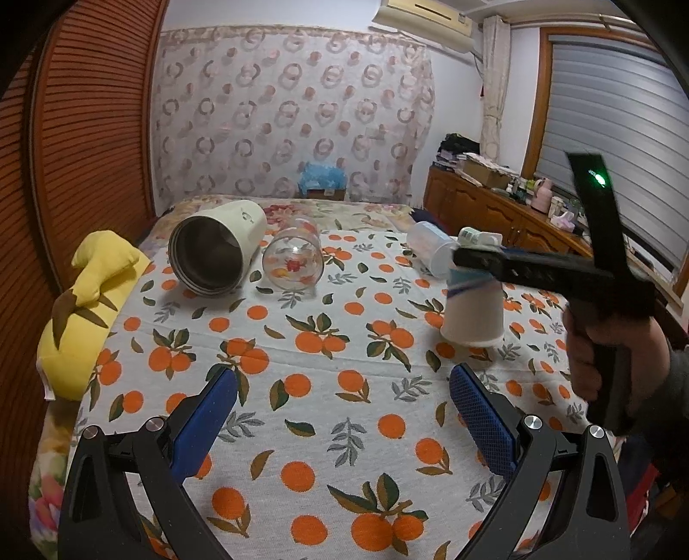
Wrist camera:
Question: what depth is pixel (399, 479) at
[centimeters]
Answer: 14.1 centimeters

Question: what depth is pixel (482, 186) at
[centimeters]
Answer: 161.7 centimeters

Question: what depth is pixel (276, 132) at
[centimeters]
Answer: 174.5 centimeters

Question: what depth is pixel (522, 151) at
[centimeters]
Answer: 155.1 centimeters

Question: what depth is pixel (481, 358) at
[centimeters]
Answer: 24.0 centimeters

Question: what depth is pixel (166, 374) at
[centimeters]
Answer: 17.7 centimeters

